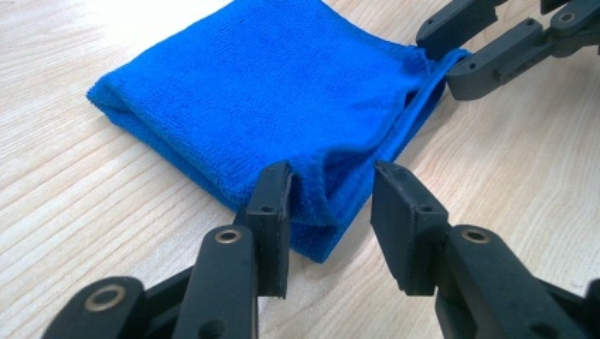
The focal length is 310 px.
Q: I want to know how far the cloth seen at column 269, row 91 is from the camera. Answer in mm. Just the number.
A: 167
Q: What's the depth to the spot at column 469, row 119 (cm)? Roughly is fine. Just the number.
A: 19
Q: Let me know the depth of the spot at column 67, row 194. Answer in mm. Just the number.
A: 143
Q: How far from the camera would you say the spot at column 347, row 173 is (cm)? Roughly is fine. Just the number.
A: 12
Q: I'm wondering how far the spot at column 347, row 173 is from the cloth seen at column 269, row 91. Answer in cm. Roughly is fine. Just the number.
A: 7
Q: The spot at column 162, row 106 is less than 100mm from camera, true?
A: No.
